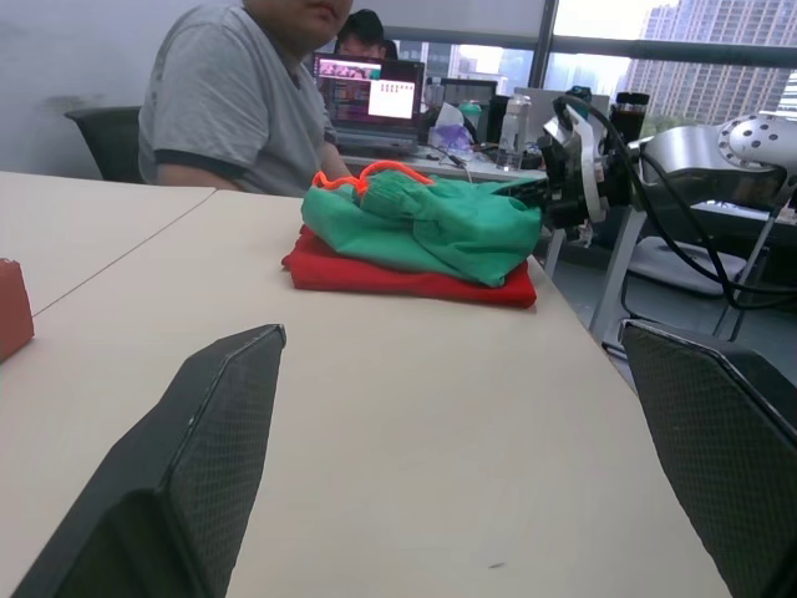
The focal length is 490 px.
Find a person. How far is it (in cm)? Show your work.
Position in the image: (243, 100)
Edge pixels: (145, 92), (321, 98)
Span in the image = sqrt((321 - 145)^2 + (98 - 92)^2) = 176 px
Physical span: about 31.5 cm
Distance = focal length * physical span / span in the image = 490 * 31.5 / 176 = 87.7 cm
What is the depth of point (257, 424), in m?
0.083
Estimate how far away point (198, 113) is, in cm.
77.1
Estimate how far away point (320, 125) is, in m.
0.954
